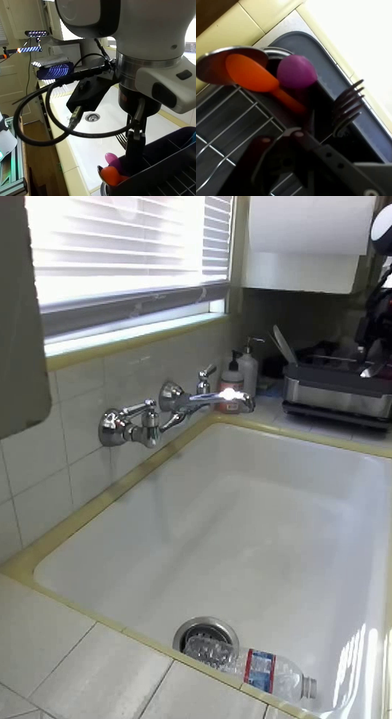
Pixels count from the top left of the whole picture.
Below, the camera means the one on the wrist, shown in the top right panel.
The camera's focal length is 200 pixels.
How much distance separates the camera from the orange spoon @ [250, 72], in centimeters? 15.0 cm
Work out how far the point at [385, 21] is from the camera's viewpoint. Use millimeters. 493 mm
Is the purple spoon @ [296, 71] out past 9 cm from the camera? yes
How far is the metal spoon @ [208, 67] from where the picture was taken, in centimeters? 13.0 cm
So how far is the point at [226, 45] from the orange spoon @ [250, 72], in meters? 0.178 m
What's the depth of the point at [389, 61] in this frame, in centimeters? 51.9 cm
